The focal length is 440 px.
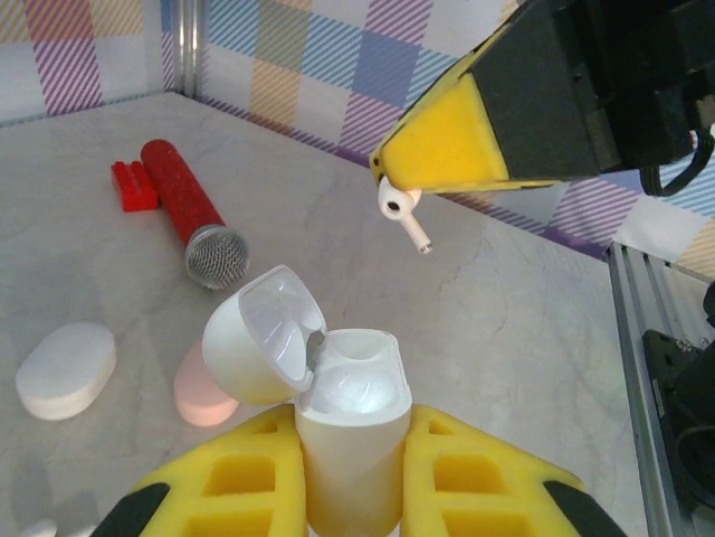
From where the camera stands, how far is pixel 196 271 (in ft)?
1.128

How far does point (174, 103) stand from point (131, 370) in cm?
52.5

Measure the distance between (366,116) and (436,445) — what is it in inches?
26.42

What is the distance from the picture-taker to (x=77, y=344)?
0.853 feet

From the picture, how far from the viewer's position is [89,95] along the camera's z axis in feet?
2.015

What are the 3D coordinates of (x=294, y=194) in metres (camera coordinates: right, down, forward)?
(-0.068, -0.091, 0.526)

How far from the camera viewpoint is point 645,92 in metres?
0.138

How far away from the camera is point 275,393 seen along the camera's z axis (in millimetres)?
73

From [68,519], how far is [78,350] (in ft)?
0.293

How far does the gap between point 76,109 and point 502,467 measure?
0.720 meters

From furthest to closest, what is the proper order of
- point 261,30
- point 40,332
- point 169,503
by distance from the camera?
point 261,30 → point 40,332 → point 169,503

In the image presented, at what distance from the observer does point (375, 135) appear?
27.37 inches

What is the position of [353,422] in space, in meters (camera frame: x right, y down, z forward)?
(0.000, 0.024, 0.070)

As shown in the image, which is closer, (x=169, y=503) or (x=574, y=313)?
(x=169, y=503)

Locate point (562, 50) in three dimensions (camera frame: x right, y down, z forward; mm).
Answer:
(66, -68, 135)

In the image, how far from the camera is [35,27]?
0.517 meters

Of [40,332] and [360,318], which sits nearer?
[40,332]

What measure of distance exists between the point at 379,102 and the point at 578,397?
498 millimetres

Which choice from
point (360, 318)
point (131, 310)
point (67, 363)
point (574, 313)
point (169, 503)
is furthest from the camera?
point (574, 313)

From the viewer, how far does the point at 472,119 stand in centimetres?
13.2

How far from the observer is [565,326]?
435 mm

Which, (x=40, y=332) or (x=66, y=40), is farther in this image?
(x=66, y=40)

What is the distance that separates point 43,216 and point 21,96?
0.251 m
